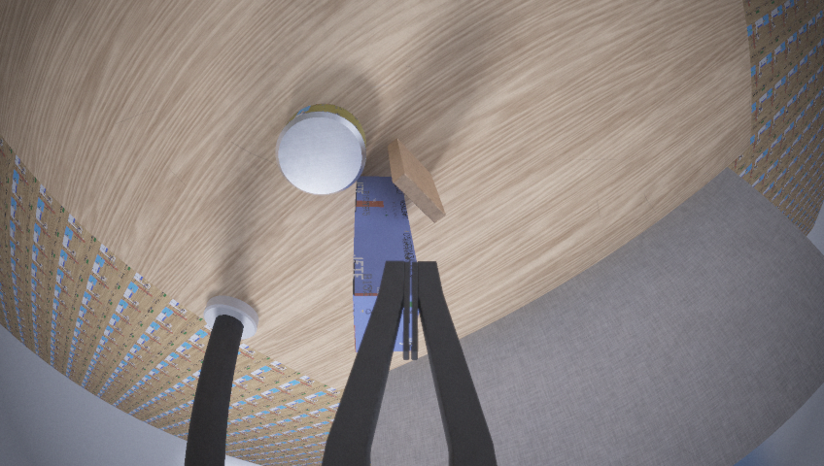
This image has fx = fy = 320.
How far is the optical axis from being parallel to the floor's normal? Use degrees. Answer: 39 degrees
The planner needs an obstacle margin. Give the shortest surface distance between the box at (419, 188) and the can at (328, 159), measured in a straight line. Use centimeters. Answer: 2.1 centimeters
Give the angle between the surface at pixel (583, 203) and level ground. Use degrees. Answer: 0 degrees
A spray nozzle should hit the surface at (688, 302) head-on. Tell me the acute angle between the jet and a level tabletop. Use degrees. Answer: 0 degrees
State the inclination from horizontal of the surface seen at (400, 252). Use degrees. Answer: 90 degrees
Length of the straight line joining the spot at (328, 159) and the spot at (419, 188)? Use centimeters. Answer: 8.8 centimeters
